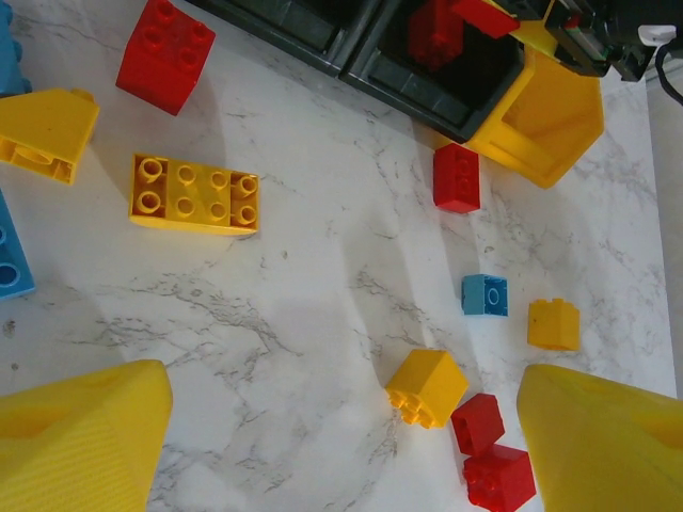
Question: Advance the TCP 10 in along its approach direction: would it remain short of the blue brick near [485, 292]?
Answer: Nope.

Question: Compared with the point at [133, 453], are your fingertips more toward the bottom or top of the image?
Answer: Top.

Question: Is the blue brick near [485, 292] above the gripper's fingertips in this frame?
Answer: Yep.

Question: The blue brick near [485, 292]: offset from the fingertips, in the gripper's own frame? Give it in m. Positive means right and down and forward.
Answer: [0.109, 0.115, 0.203]

